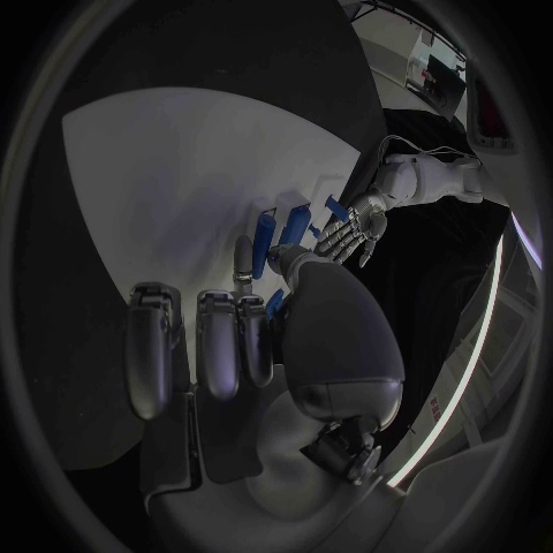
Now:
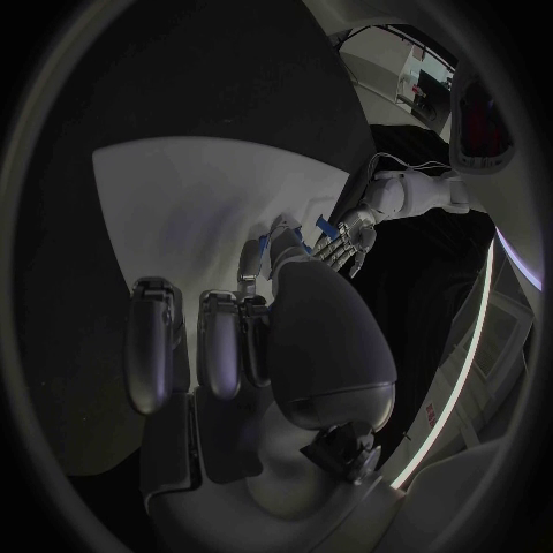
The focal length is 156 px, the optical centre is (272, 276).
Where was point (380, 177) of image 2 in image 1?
[392, 161]
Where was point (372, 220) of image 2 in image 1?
[383, 206]
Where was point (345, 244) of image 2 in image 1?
[354, 231]
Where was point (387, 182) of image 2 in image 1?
[399, 166]
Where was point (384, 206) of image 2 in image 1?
[396, 191]
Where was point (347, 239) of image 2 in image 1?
[356, 225]
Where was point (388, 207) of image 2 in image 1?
[400, 193]
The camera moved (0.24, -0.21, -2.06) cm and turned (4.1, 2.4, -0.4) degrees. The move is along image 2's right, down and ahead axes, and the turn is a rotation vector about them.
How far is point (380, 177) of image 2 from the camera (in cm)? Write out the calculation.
In image 1: (392, 161)
Lens distortion: too large to triangulate
Estimated depth ~ 36.9 cm
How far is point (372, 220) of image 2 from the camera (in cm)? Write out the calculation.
In image 1: (383, 206)
Lens distortion: too large to triangulate
Estimated depth ~ 39.2 cm
